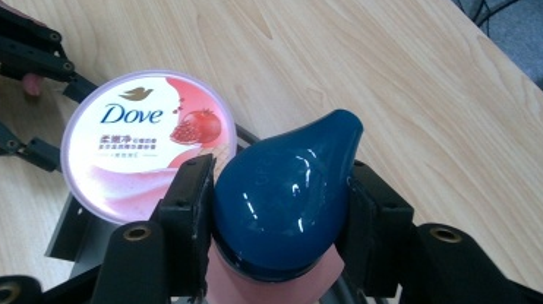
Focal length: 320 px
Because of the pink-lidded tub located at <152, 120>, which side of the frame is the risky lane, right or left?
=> Left
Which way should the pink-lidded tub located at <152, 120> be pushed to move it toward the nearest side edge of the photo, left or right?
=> Left
